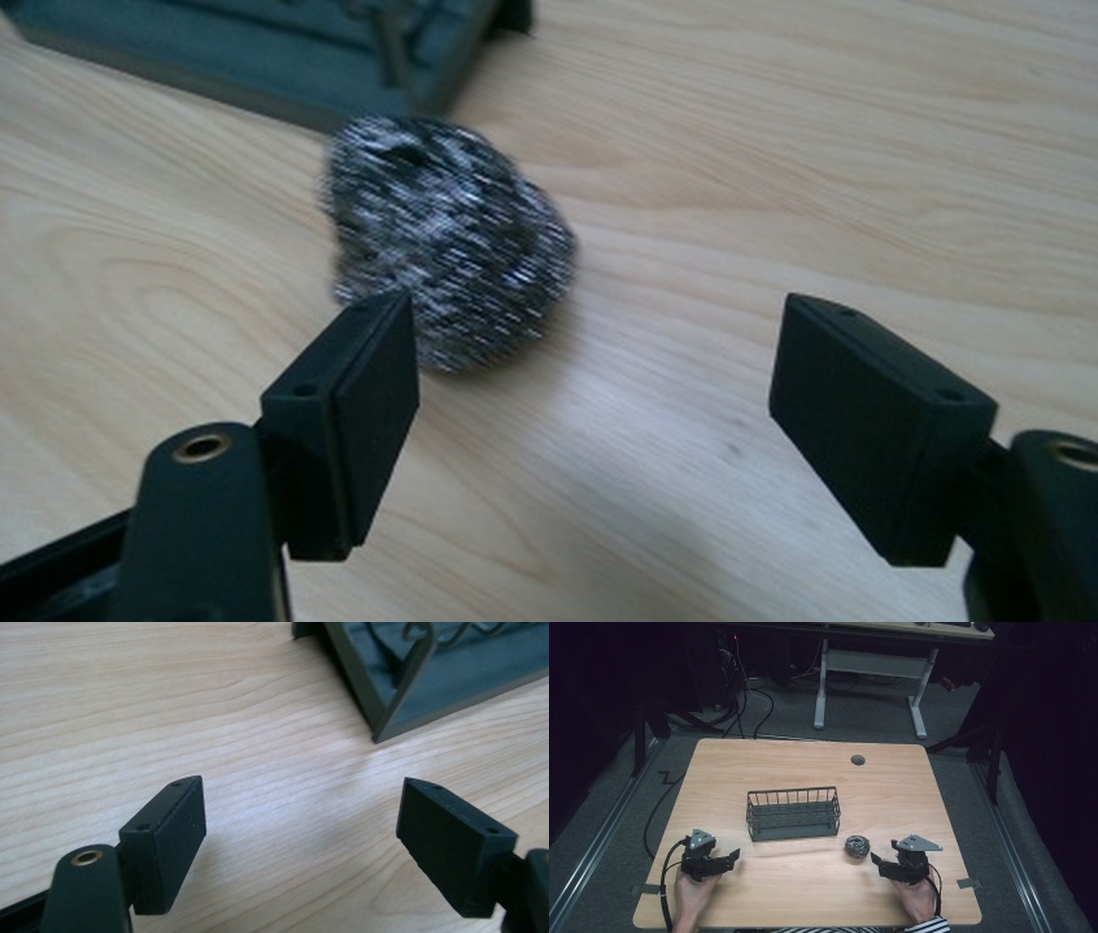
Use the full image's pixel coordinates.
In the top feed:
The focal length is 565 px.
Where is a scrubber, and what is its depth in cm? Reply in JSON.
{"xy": [447, 239], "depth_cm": 13.3}
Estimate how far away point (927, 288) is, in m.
0.17
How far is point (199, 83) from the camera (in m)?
0.23
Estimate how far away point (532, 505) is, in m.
0.14
